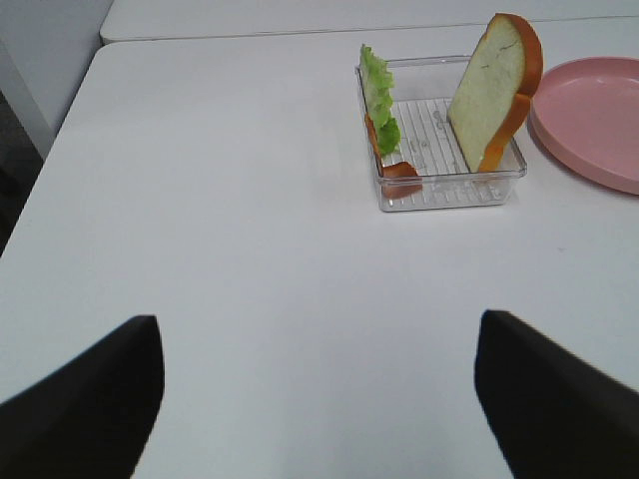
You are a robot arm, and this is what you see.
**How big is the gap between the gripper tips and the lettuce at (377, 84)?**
0.400 m

